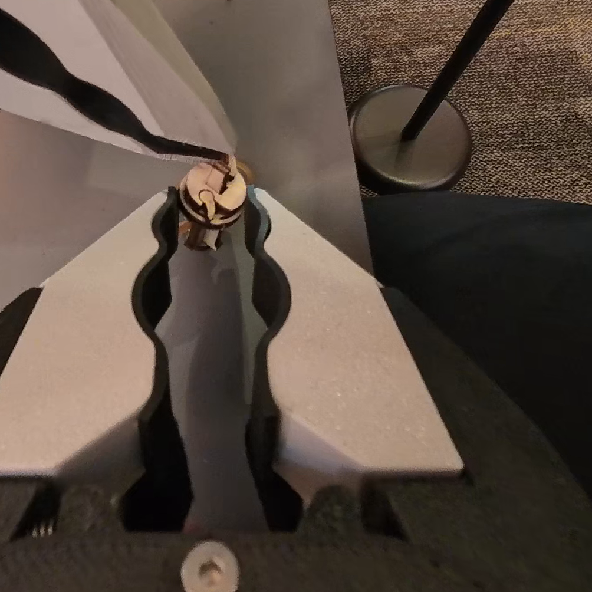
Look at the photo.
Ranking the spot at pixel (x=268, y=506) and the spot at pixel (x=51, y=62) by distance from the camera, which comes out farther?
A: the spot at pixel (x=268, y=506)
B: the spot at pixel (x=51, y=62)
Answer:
A
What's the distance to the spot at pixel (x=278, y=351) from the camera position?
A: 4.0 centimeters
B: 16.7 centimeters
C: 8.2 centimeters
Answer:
C
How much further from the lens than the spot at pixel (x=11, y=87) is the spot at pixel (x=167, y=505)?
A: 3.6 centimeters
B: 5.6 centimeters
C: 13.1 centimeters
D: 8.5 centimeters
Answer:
A
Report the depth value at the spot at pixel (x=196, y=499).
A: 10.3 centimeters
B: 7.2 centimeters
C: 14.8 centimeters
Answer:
C
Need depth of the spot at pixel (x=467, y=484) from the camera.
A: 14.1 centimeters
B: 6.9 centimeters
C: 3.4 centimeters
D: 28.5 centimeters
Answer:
B
